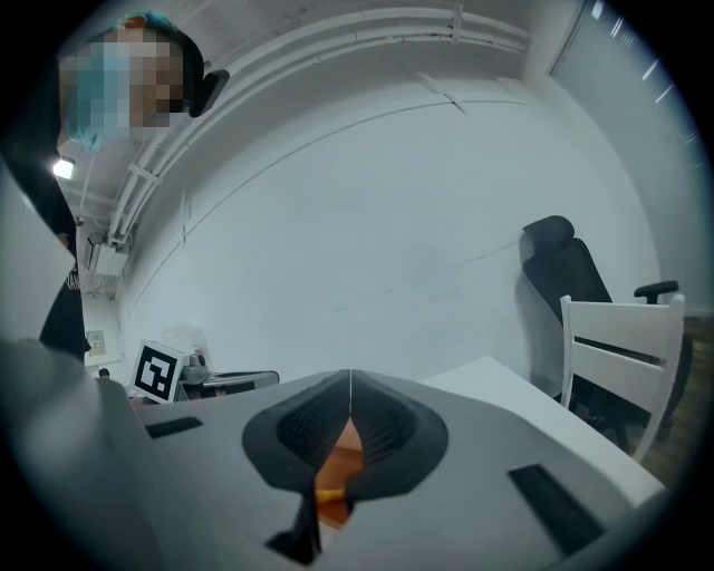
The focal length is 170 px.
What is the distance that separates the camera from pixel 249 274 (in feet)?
3.024

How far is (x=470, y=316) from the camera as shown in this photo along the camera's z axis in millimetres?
677

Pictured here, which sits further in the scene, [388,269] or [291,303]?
[291,303]

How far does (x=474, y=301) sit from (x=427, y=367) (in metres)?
0.371

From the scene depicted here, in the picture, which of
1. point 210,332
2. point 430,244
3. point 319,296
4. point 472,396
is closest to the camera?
point 472,396

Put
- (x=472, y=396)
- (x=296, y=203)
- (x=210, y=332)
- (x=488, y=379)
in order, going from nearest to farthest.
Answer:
1. (x=472, y=396)
2. (x=488, y=379)
3. (x=296, y=203)
4. (x=210, y=332)

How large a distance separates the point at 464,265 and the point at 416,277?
0.234 metres

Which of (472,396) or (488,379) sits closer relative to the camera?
(472,396)

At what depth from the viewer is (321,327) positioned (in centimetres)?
81.1

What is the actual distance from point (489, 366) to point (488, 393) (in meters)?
0.121

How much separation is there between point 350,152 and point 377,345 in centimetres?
106.8

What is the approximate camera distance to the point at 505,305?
64.2 cm

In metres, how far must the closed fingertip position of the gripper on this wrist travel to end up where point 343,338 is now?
0.713

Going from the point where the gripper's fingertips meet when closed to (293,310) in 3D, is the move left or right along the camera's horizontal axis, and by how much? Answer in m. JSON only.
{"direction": "left", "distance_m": 0.320}

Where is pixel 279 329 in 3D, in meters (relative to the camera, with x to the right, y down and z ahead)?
(-0.420, 0.245, 0.860)

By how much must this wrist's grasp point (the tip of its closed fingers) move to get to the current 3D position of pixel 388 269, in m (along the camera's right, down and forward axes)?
(0.155, -0.124, 0.656)

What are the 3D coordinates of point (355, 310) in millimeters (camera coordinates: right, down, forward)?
(-5, 121, 783)

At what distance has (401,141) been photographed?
0.784m

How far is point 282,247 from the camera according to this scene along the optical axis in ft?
2.890

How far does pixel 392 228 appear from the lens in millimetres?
770

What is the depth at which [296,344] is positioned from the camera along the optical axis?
836 millimetres

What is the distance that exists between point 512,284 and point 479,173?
609 millimetres

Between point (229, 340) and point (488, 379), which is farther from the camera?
point (229, 340)

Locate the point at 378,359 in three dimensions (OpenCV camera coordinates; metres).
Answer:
(0.104, 0.351, 0.748)

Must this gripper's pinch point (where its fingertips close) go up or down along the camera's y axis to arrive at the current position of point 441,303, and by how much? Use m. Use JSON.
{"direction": "down", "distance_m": 0.033}

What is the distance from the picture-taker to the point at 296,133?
93.9 centimetres

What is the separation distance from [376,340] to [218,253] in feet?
3.963
